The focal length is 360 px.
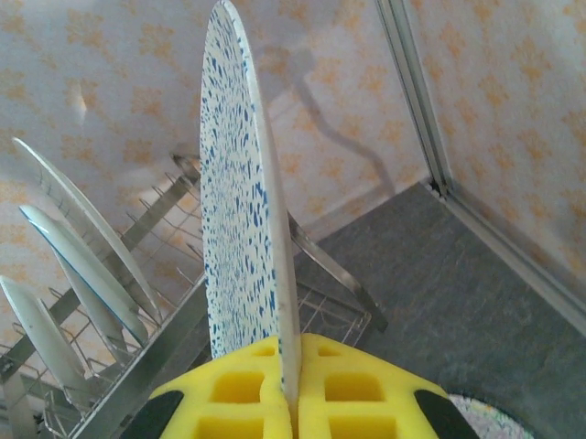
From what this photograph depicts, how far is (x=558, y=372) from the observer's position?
1.580ft

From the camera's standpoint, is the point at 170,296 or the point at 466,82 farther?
the point at 170,296

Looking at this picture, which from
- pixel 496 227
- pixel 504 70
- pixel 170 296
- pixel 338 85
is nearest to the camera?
pixel 504 70

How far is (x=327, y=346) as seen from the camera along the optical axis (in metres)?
0.082

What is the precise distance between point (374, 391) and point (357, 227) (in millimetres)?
767

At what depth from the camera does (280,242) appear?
6.8 centimetres

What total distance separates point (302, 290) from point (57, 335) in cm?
45.2

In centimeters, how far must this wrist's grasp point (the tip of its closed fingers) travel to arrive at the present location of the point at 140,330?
32.6

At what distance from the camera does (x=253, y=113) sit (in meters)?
0.078

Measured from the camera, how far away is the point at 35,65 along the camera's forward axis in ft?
1.688

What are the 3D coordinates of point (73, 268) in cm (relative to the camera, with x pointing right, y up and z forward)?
(-20.4, -4.8, 32.4)

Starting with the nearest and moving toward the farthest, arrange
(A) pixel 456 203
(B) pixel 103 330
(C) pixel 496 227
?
1. (B) pixel 103 330
2. (C) pixel 496 227
3. (A) pixel 456 203

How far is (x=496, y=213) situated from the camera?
2.279ft

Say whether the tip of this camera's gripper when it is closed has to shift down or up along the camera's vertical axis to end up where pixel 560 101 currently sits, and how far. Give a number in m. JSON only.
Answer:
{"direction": "up", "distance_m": 0.162}

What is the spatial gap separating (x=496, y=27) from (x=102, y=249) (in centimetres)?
51.0

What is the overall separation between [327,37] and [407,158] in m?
0.324

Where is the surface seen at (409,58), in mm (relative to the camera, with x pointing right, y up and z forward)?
(197, 275, 620)

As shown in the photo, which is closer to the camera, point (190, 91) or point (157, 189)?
point (190, 91)

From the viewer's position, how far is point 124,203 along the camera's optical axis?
0.674 m

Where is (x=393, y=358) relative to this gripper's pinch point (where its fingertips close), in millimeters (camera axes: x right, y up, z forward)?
(161, -201, 501)

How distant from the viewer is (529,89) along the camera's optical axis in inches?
16.59

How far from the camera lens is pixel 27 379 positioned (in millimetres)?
474

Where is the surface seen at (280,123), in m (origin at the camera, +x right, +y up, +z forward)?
(-0.030, 0.174, 0.665)

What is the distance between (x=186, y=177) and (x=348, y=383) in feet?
1.873

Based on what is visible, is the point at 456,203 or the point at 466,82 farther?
the point at 456,203

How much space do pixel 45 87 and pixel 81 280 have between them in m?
0.364

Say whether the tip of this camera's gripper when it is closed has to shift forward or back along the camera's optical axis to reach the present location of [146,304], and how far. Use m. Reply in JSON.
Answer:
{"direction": "forward", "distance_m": 0.279}
